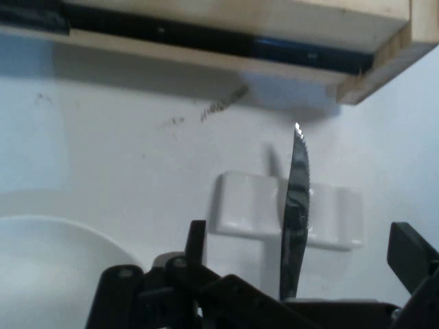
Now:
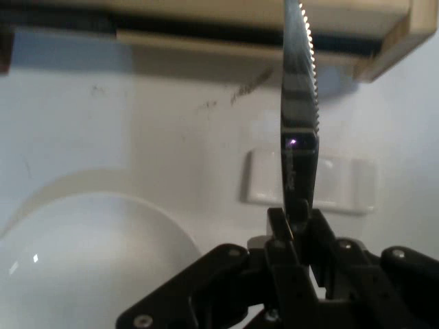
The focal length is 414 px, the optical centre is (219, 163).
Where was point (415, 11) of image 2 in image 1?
[415, 21]
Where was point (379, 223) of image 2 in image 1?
[364, 260]
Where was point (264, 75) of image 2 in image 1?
[239, 92]
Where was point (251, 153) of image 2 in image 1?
[222, 176]
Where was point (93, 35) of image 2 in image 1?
[41, 30]
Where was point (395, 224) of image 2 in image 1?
[380, 262]
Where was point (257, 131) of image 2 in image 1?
[230, 154]
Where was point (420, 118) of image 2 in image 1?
[404, 146]
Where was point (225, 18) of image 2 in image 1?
[200, 18]
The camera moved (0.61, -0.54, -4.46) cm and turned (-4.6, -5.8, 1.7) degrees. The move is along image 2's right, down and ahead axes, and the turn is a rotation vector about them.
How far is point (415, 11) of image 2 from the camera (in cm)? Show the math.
Same point in image 1: (415, 21)
Lens distortion: small
With the camera's turn undone = (415, 21) rotated by (4.6, 5.8, -1.7) degrees = (472, -34)
Shift in x = 472 − 415 = 57 px
Pixels from centre = 472 − 219 = 253 px
Depth = (focal length × move right − pixels from centre × move ahead) ÷ shift = (414 × 0.61 − 253 × (-4.46)) ÷ 57 = (252.54 − (-1128.38)) ÷ 57 = 1380.92 ÷ 57 = 24.2 cm
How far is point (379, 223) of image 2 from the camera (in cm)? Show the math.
Same point in image 1: (364, 260)
Lens distortion: small
With the camera's turn undone = (364, 260) rotated by (4.6, 5.8, -1.7) degrees = (413, 224)
Shift in x = 413 − 379 = 34 px
Pixels from centre = 413 − 219 = 194 px
Depth = (focal length × move right − pixels from centre × move ahead) ÷ shift = (414 × 0.61 − 194 × (-4.46)) ÷ 34 = (252.54 − (-865.24)) ÷ 34 = 1117.78 ÷ 34 = 32.9 cm
